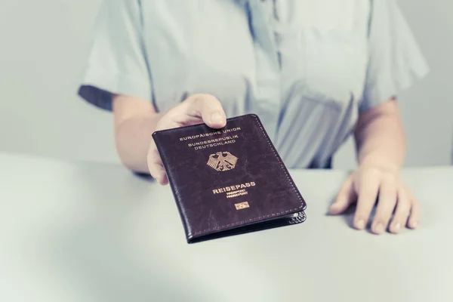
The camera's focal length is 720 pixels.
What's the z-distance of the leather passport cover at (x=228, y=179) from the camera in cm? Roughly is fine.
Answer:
Depth: 62 cm.
